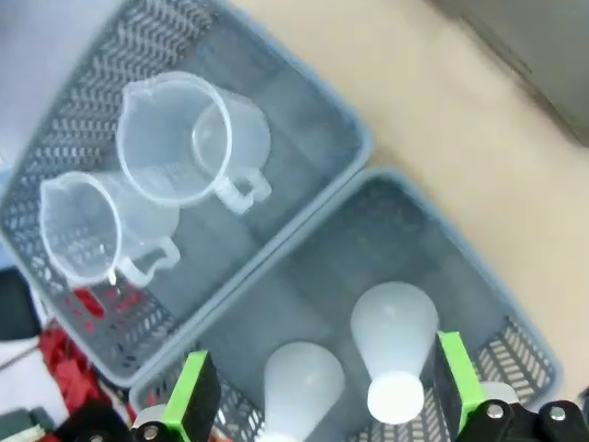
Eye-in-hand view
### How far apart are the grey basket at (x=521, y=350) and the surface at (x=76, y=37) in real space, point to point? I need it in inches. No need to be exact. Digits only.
73

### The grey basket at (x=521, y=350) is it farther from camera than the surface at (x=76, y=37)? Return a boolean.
false

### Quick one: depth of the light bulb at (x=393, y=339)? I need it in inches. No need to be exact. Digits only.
11

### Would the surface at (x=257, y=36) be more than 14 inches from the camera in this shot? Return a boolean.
false

